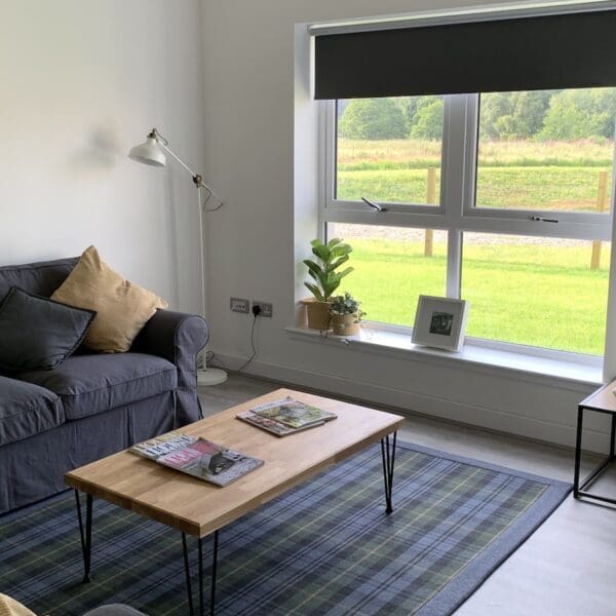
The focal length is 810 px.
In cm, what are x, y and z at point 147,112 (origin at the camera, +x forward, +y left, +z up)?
(462, 92, 112)

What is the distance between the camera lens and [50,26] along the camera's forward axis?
4.04 m

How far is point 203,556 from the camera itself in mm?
2797

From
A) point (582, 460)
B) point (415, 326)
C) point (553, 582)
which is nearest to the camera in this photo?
point (553, 582)

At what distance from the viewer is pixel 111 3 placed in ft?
14.2

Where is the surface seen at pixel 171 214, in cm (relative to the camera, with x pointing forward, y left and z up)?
(485, 82, 56)

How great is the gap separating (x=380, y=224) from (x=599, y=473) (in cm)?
183

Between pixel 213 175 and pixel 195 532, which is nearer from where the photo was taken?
pixel 195 532

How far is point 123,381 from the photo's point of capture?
3518 millimetres

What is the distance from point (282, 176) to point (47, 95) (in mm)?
1354

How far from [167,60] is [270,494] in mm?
3089

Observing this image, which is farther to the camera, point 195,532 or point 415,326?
point 415,326

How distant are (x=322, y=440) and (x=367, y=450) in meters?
0.96

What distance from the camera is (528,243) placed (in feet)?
13.5

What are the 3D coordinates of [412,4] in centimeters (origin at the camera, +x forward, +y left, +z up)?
(400, -52, 150)

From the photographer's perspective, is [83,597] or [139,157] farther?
[139,157]

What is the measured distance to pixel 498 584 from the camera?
105 inches

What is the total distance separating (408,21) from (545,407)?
209 cm

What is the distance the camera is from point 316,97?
464 cm

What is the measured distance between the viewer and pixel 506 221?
4141 millimetres

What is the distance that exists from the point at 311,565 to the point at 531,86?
2.49m

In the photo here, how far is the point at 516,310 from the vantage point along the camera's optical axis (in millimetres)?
4223

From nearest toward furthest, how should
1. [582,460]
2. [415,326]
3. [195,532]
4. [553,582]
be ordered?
1. [195,532]
2. [553,582]
3. [582,460]
4. [415,326]
